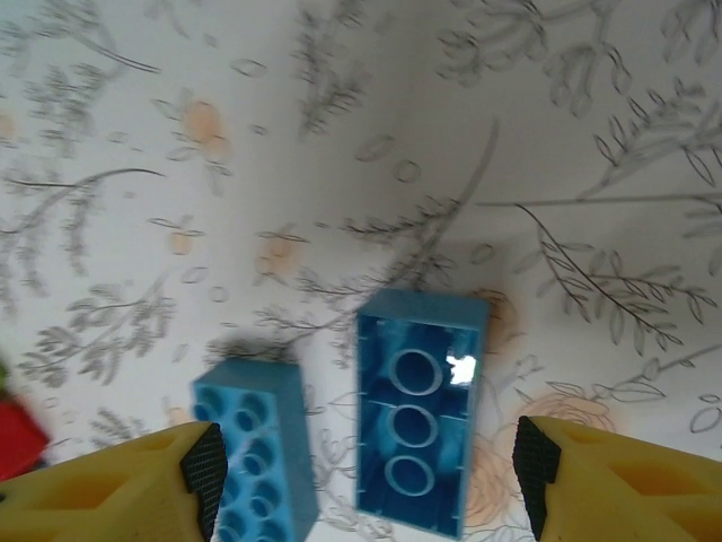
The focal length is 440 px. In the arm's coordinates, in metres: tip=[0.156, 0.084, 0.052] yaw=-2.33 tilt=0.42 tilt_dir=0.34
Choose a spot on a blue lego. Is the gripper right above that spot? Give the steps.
Blue lego: at (420, 339)
Where the gripper would land: (401, 385)
Gap right in the image ≈ 0.003 m
Gap up in the image ≈ 0.013 m
Image right, in the arm's axes = (cos(yaw), sin(yaw)) = (cos(-2.33), sin(-2.33)) = (-0.688, -0.725)
Image up, in the arm's axes = (-sin(yaw), cos(yaw)) = (0.725, -0.688)
Move = gap right * image right + gap up * image up = 0.003 * (-0.688, -0.725) + 0.013 * (0.725, -0.688) = (0.007, -0.011) m
Target = tip + move = (0.156, 0.084) + (0.007, -0.011) = (0.163, 0.073) m
Distance to move = sqrt(0.007^2 + (-0.011)^2) = 0.013 m
Lined up (within 0.02 m)? 0.013 < 0.02, so yes
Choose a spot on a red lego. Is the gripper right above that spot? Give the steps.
Red lego: at (24, 440)
Where the gripper would land: (401, 385)
Gap right in the image ≈ -0.189 m
Gap up in the image ≈ -0.070 m
Image right, in the arm's axes = (cos(yaw), sin(yaw)) = (cos(-2.33), sin(-2.33)) = (-0.688, -0.725)
Image up, in the arm's axes = (-sin(yaw), cos(yaw)) = (0.725, -0.688)
Move = gap right * image right + gap up * image up = -0.189 * (-0.688, -0.725) + (-0.070) * (0.725, -0.688) = (0.079, 0.185) m
Target = tip + move = (0.156, 0.084) + (0.079, 0.185) = (0.235, 0.269) m
Distance to move = sqrt(0.079^2 + 0.185^2) = 0.201 m
Lined up (within 0.02 m)? 0.201 >= 0.02, so no
